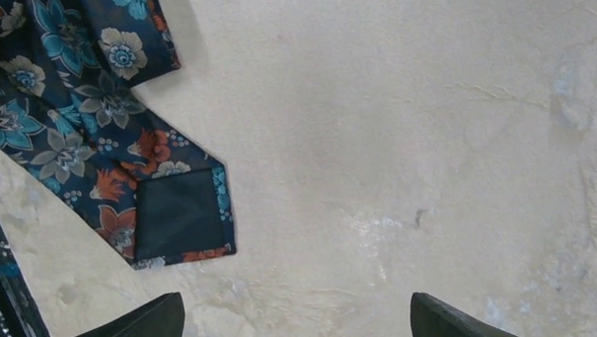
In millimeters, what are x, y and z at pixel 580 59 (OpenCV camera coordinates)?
(164, -63, 248)

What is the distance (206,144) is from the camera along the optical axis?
260 mm

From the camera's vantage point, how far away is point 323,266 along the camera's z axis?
269 millimetres

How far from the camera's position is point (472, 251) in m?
0.265

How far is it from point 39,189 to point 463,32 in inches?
10.69

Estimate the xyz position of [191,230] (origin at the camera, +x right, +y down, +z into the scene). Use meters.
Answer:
(-0.064, 0.037, 0.257)

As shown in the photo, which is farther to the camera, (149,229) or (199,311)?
(199,311)

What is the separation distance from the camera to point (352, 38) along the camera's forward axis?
25.0cm

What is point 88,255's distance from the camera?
0.271 meters

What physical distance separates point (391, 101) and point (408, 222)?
75 mm

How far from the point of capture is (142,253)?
250 millimetres

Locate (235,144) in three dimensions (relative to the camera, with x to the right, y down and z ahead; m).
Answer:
(-0.038, -0.014, 0.259)

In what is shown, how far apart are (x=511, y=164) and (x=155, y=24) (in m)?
0.215

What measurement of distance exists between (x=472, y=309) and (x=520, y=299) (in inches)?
1.25

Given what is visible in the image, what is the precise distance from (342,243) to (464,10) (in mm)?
153

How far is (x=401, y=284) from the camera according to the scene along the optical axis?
26.9 cm

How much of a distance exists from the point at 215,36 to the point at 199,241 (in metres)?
0.121

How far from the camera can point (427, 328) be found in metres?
0.122

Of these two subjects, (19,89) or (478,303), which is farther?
(478,303)

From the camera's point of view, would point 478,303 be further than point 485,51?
Yes

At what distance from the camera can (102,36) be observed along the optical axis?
21.2 cm
